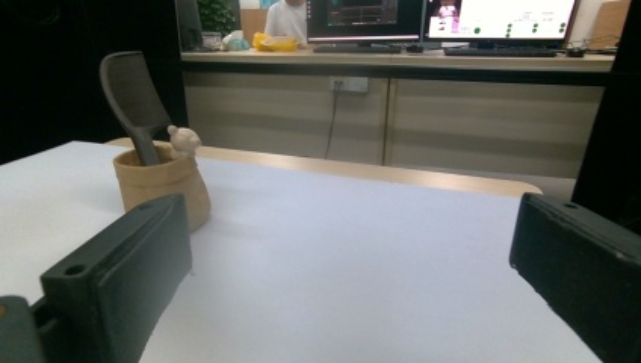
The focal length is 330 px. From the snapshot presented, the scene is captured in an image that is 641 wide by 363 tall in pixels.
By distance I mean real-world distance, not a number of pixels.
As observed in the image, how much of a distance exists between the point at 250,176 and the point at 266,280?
21.9cm

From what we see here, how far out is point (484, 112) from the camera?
1.347 m

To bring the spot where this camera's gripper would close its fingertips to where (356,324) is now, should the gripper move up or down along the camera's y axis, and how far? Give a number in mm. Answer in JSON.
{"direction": "down", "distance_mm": 95}

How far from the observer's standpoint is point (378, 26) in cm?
169.9

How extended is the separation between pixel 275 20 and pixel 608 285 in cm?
213.9

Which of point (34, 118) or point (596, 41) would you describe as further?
point (596, 41)

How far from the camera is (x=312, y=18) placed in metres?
1.796

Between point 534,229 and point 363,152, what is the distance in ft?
5.097

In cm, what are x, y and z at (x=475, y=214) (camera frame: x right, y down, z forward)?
(17.1, 3.6, 36.0)

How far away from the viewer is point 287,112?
166.1 centimetres

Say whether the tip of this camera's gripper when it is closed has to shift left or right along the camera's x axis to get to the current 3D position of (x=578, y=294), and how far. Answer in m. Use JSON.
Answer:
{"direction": "right", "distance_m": 0.047}

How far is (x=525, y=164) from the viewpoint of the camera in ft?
4.503

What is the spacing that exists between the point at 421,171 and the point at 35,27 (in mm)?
1334

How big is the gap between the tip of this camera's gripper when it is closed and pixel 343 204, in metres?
0.277

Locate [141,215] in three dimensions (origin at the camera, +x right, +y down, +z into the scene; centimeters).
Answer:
(-4.0, 0.8, 7.3)

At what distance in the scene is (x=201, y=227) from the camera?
35.0 cm

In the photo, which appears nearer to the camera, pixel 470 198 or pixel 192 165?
pixel 192 165

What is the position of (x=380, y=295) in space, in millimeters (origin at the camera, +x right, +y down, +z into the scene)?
(47, 89, 255)

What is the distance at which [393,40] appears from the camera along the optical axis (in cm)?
170.2

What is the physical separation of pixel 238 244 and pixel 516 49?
5.351ft

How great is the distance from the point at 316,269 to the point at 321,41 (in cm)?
176.5

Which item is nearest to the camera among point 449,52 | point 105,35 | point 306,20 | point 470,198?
point 470,198

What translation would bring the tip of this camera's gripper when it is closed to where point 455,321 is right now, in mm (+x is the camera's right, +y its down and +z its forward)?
(87, 93, 119)

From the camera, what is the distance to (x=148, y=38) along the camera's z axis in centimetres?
131.7

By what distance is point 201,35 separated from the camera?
209.6 cm

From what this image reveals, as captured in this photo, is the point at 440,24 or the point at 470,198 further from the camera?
the point at 440,24

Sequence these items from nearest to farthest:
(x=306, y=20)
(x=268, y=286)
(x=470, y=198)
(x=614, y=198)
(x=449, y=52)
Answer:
(x=268, y=286)
(x=470, y=198)
(x=614, y=198)
(x=449, y=52)
(x=306, y=20)
